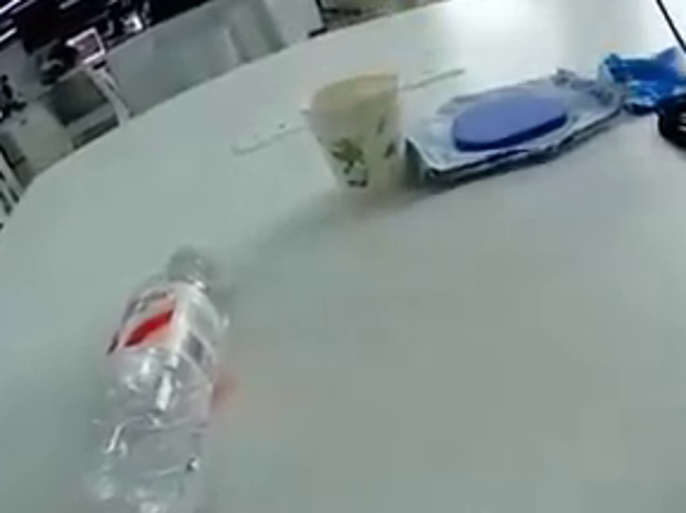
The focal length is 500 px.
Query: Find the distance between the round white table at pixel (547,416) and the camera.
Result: 19.1cm
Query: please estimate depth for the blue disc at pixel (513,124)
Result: 39.5cm
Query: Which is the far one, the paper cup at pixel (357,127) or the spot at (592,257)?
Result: the paper cup at pixel (357,127)
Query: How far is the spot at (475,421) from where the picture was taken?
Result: 20.0cm
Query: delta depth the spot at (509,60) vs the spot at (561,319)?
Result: 36.1cm
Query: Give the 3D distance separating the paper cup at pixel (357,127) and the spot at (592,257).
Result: 17.6cm
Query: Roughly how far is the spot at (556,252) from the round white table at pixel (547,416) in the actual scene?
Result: 11.3cm
